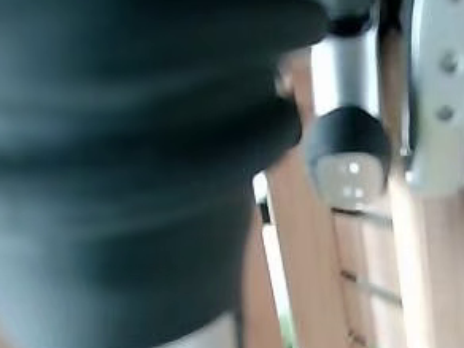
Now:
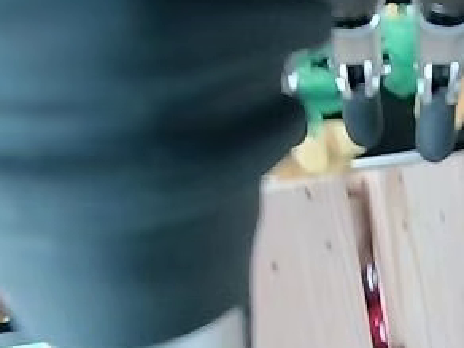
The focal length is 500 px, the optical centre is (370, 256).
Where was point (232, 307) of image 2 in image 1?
on the gripper
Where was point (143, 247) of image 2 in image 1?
on the gripper
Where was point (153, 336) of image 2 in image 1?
on the gripper
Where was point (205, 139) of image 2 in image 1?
on the gripper
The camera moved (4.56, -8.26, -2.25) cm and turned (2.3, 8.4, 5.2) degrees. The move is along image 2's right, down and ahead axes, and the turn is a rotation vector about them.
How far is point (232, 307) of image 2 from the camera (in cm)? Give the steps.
In image 1: it moves with the camera, so can't triangulate
Depth ≈ 6.6 cm
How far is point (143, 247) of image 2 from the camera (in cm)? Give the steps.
In image 1: it moves with the camera, so can't triangulate
Depth ≈ 5.5 cm
